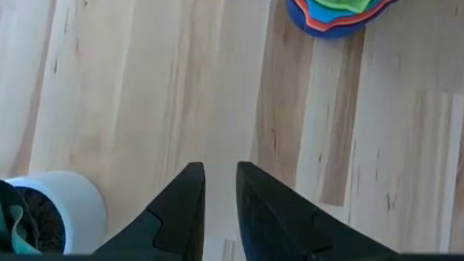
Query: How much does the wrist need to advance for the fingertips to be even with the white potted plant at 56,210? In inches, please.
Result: 6.5 inches from the fingertips.
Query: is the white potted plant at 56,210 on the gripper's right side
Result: Nope.
